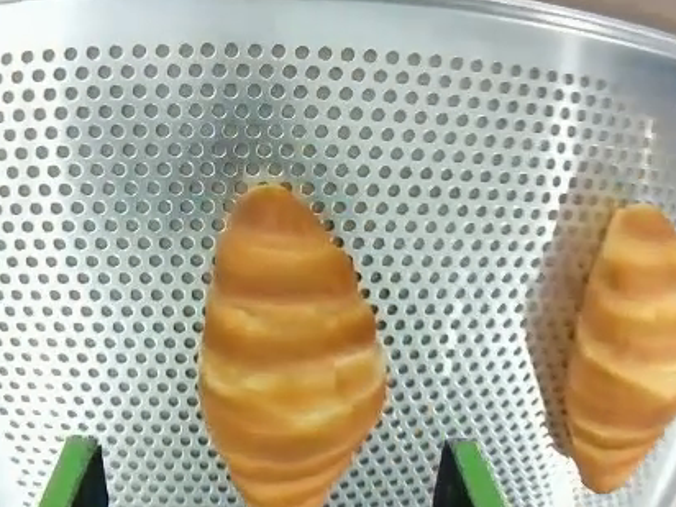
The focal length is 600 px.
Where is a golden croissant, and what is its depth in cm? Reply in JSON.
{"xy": [291, 368], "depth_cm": 19.0}
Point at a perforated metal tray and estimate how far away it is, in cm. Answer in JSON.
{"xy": [79, 123], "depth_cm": 19.8}
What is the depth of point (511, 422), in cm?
26.2
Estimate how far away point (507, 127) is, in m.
0.210
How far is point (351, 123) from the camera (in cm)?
20.5
